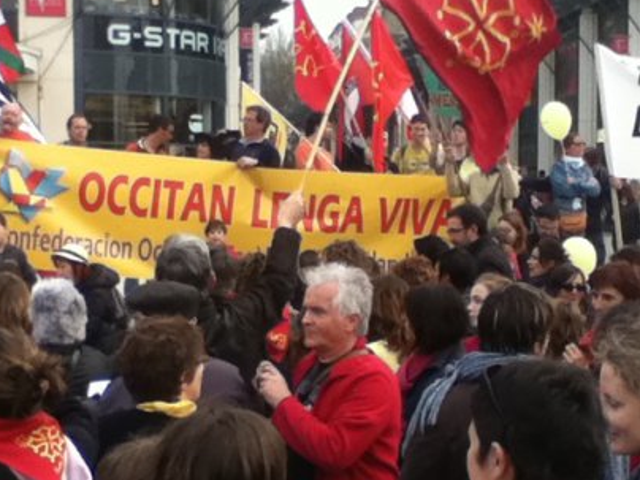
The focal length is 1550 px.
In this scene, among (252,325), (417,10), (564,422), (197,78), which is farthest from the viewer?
(197,78)

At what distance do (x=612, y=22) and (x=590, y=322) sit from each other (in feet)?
122

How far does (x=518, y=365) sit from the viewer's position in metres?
2.66

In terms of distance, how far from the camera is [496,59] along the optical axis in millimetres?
8581

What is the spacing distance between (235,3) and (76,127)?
29.7m

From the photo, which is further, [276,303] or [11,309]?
[276,303]

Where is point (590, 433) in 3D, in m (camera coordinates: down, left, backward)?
(0.32, -0.45, -2.59)

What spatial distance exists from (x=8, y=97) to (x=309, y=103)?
462 cm

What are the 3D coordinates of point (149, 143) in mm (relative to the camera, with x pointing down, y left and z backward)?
(-626, 1105, -10185)

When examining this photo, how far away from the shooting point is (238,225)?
9270 mm

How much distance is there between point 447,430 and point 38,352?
4.13 ft

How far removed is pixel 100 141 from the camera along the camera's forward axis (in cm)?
3710

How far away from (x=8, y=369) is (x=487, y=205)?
279 inches

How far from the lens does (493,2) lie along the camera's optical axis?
8.59 meters

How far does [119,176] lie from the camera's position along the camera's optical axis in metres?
9.10

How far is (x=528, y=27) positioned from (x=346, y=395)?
4268mm

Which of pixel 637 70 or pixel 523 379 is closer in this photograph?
pixel 523 379

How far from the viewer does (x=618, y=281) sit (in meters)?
6.35

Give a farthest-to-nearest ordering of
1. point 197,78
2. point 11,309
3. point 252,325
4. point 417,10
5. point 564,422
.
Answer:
1. point 197,78
2. point 417,10
3. point 252,325
4. point 11,309
5. point 564,422

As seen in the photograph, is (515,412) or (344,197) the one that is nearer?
(515,412)

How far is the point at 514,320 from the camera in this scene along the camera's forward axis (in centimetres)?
454

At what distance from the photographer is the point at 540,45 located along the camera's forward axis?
8.58m

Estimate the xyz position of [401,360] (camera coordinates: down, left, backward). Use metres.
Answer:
(0.47, -0.32, -5.99)
